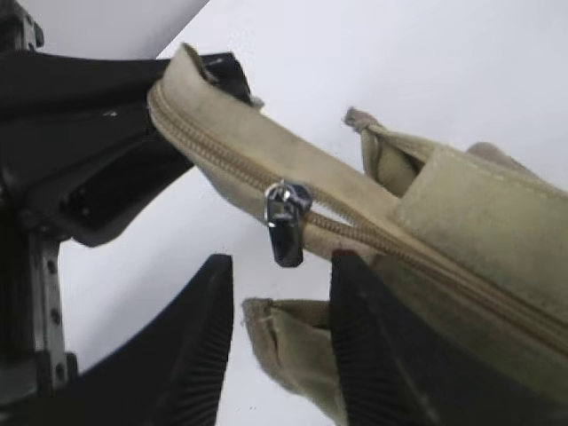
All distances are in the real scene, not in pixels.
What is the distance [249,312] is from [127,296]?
29.8 cm

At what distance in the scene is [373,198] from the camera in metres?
0.136

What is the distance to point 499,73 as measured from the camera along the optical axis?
36.6 centimetres

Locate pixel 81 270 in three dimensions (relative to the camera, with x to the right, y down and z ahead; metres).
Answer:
(-0.207, 0.074, 0.444)

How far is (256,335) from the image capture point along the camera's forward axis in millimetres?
153

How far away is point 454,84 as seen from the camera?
1.235 feet

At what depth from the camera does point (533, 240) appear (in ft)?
0.421

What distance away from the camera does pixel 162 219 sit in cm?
43.1

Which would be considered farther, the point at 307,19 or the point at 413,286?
the point at 307,19

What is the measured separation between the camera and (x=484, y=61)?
37.5 cm

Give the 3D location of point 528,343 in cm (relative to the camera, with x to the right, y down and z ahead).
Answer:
(6.7, 4.1, 12.2)

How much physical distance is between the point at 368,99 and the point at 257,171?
30.3cm

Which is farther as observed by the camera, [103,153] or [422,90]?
[422,90]

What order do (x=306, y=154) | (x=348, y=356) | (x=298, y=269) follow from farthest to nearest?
(x=298, y=269)
(x=306, y=154)
(x=348, y=356)

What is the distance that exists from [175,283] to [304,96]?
0.712 feet

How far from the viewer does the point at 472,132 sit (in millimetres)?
353

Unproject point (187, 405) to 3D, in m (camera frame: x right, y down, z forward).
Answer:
(-0.015, 0.033, 0.069)

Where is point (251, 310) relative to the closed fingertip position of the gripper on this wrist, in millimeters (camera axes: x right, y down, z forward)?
(-11, 13, 28)

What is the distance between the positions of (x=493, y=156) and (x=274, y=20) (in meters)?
0.385

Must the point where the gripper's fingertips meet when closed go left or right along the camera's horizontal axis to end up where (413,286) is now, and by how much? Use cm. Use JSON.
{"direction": "right", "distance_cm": 3.9}

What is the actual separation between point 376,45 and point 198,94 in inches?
13.33

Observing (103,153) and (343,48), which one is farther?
(343,48)

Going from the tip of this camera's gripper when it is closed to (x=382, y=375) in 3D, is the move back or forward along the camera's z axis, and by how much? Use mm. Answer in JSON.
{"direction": "back", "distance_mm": 52}

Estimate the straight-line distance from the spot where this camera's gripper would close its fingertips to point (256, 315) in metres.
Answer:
0.033

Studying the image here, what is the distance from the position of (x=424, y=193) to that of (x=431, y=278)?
0.028 metres

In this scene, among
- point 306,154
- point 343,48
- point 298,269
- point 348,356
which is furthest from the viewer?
point 343,48

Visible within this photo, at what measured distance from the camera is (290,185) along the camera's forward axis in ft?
0.394
